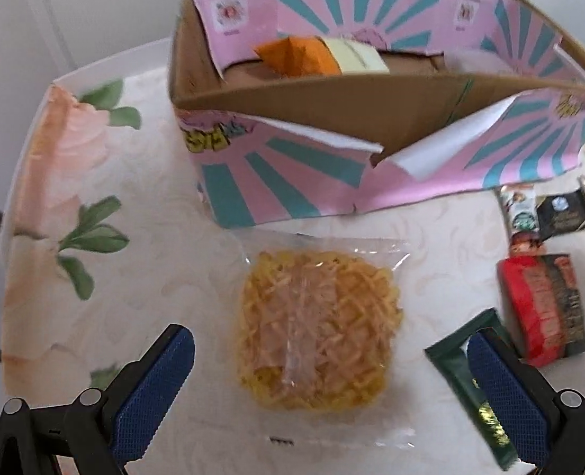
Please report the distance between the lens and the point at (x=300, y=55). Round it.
That's 20 centimeters.

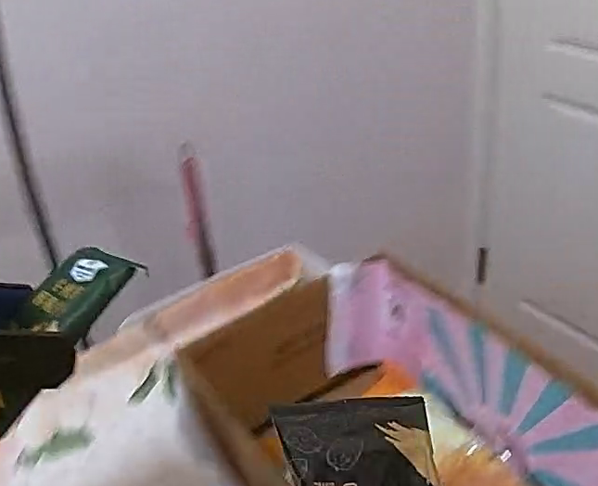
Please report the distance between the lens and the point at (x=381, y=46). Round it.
That's 113 centimeters.

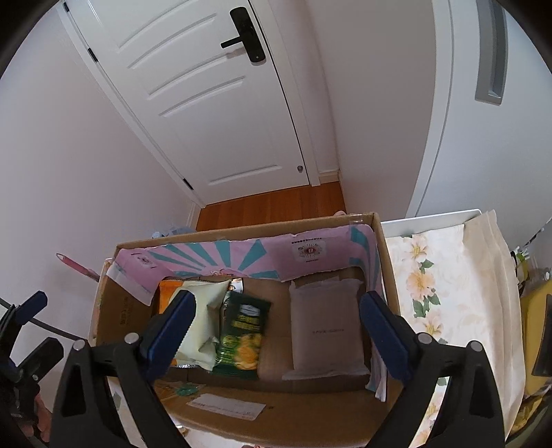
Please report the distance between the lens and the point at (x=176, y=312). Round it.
That's 8 centimeters.

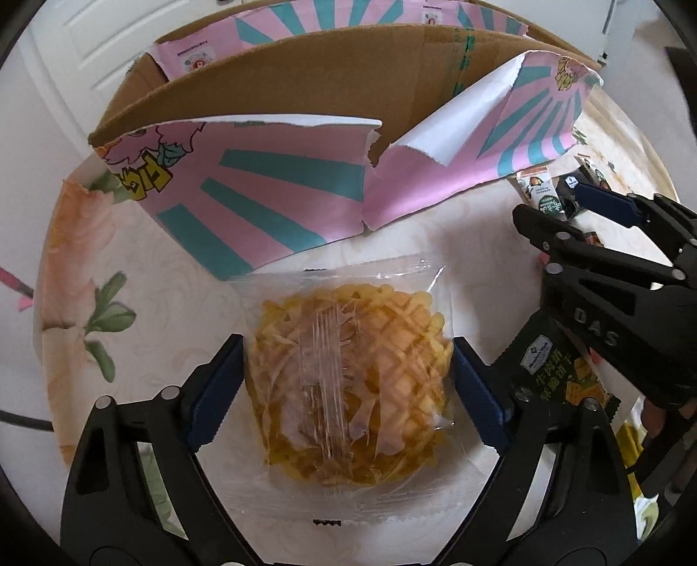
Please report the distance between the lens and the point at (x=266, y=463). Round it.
That's 9 centimeters.

